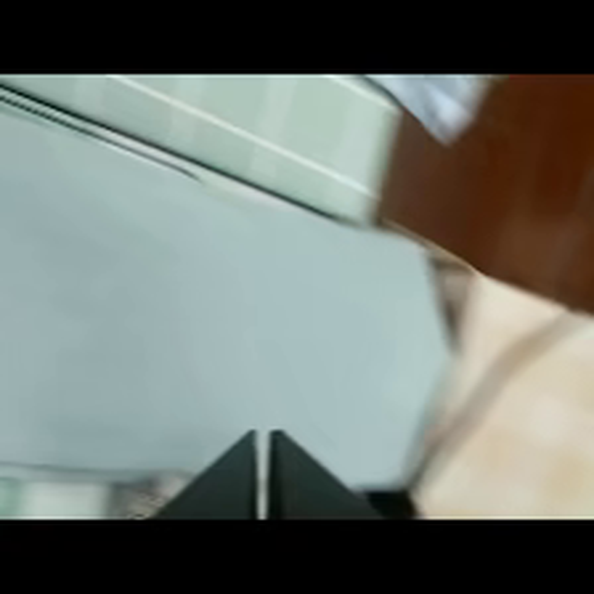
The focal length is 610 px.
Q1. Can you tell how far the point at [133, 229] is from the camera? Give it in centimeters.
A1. Approx. 39.1cm

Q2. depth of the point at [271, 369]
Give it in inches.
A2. Approx. 17.1in

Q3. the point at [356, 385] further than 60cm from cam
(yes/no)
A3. No

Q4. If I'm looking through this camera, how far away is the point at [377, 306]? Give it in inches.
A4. Approx. 17.6in

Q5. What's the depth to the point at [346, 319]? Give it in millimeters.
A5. Approx. 442mm

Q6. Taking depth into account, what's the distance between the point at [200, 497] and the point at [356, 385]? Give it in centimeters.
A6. Approx. 32.5cm

